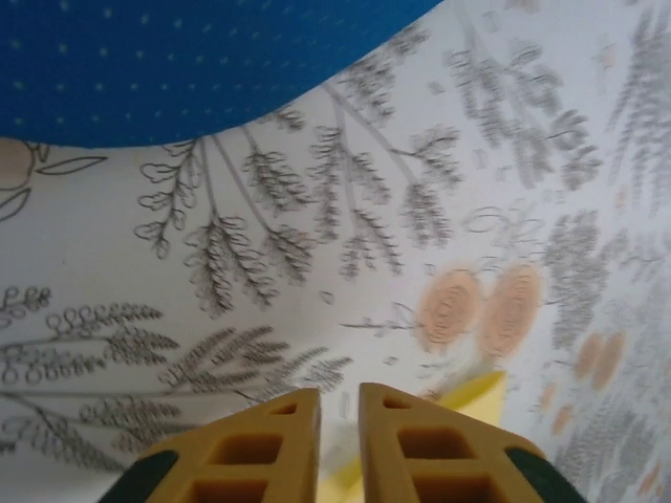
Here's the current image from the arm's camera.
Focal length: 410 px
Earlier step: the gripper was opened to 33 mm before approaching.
How far away does pixel (87, 264) sit from the point where this was shot? I need it in cm.
6.9 centimeters.
The point located at (477, 393): more than 7 centimeters from the lens or not? Yes or no?
Yes.
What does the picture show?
A gripper is over a white surface printed with grey leafy sprigs and orange flowers, with a blue dotted object at the top left and a yellow item near the jaws.
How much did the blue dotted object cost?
Can't tell from the photo.
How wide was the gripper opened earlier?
The gripper was opened to 33 mm.
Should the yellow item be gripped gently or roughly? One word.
Gently
